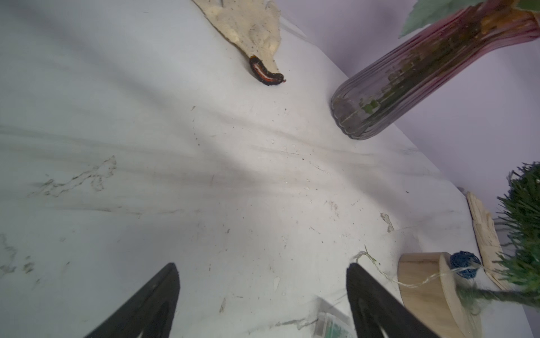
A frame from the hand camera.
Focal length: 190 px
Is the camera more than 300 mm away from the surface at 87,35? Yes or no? No
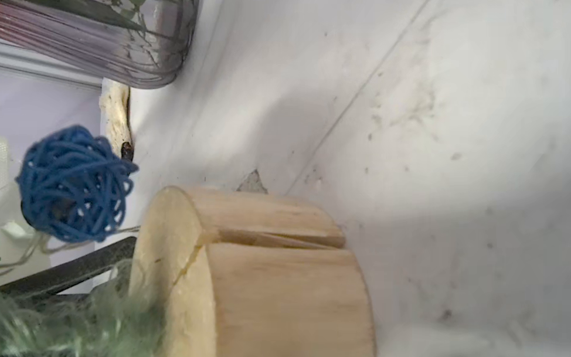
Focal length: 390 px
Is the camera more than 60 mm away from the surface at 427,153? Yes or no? Yes
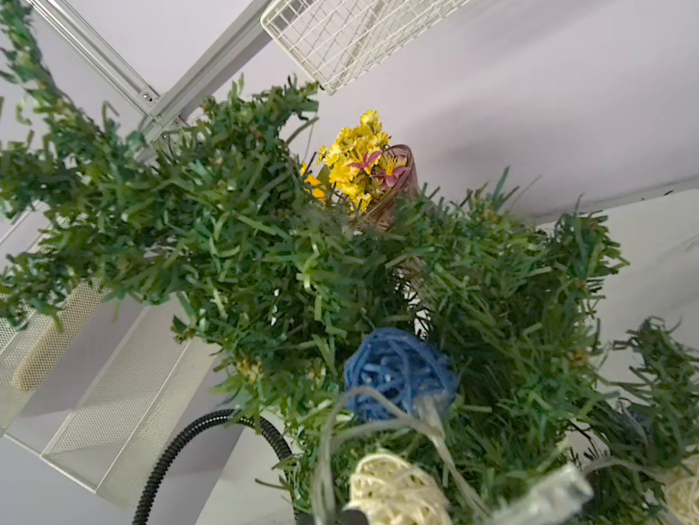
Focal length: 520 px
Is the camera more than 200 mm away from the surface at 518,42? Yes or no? Yes
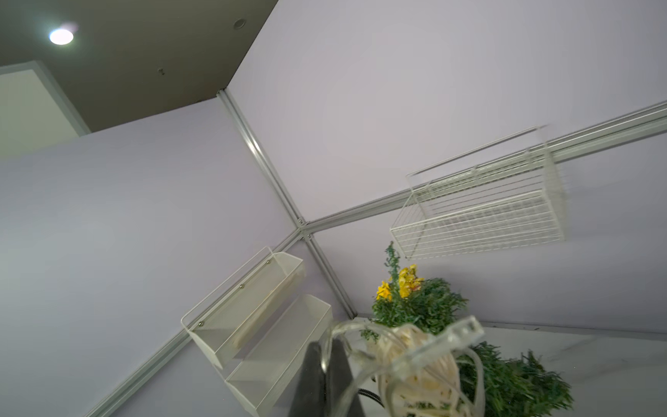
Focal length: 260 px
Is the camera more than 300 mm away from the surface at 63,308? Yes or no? Yes
